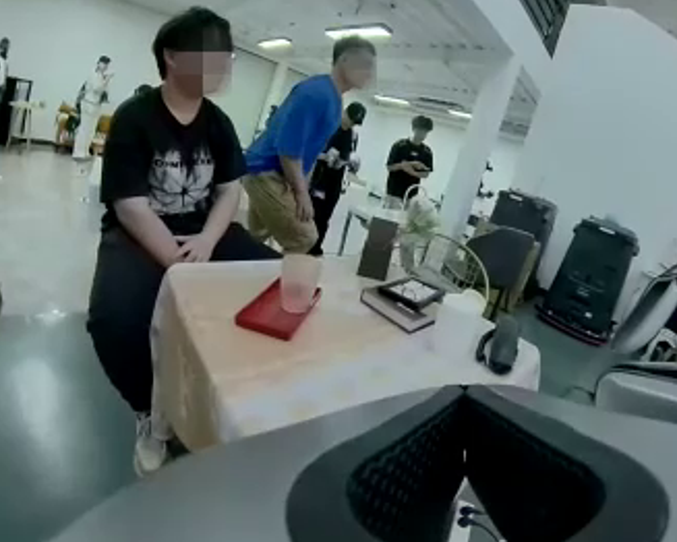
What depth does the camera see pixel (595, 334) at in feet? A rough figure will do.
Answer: 7 feet
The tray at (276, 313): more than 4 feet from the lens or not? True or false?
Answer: false
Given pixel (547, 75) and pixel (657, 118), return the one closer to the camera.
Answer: pixel (657, 118)
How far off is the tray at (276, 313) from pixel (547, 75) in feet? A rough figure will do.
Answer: 13 feet
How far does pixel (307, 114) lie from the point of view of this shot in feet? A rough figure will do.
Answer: 4 feet
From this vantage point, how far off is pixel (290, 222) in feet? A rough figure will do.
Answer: 5 feet
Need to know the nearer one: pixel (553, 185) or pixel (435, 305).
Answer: pixel (435, 305)
